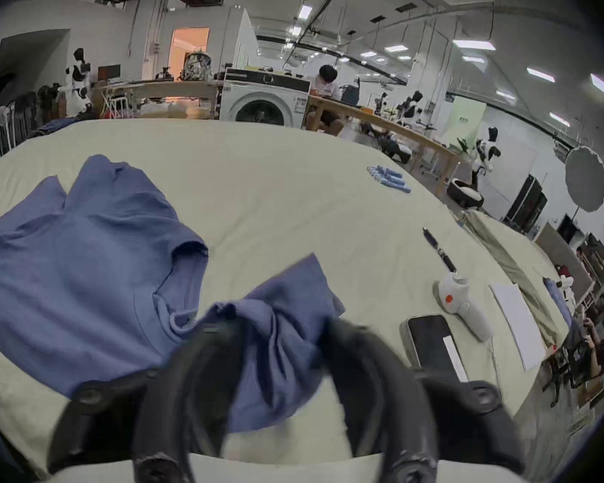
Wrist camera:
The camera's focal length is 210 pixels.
Estimate the camera's range to the spot at pixel 426,231. Measure in mm. Answer: 424 mm.
what's the real distance the spot at pixel 345,253 to the spot at pixel 426,231
Measure in mm. Answer: 251 mm.
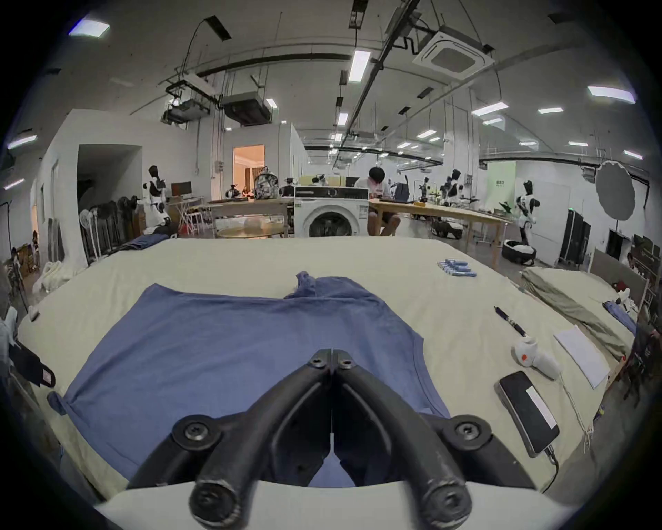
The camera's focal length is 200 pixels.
Estimate the camera's range to the spot at pixel 211,179. Measure in mm. Answer: 5005 mm.
what's the real distance the spot at pixel 312,145 to the spot at pixel 211,179
Measure in mm. Answer: 4763 mm.
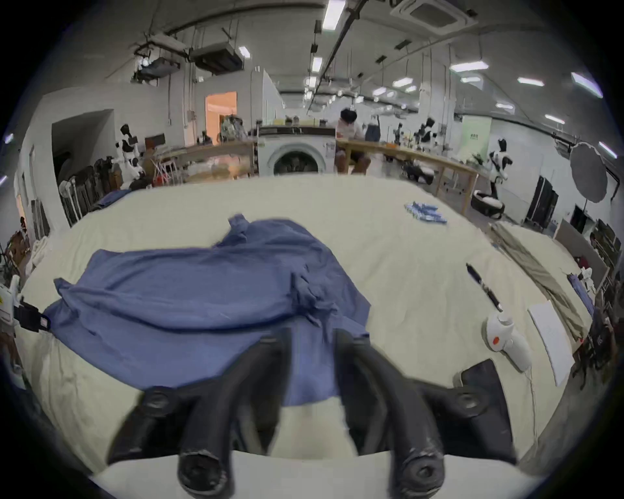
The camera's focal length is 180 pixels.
Estimate the camera's range to the spot at pixel 332,162. Measure in mm. Answer: 1352 mm.
what's the real distance the spot at pixel 332,162 to the spot at pixel 347,306
Measure in mm. Answer: 1348 mm.
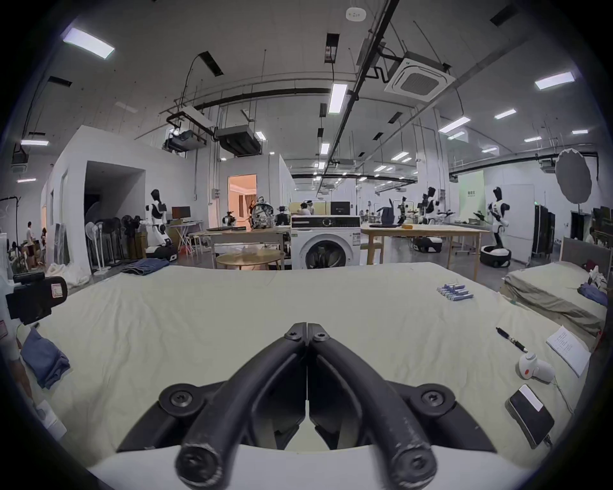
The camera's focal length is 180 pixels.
Estimate the camera's range to the spot at pixel 394,295. Measure in mm. Answer: 631 mm.
what's the real distance the spot at pixel 394,295 to the spot at pixel 414,241
Measure in mm. Answer: 4184 mm.
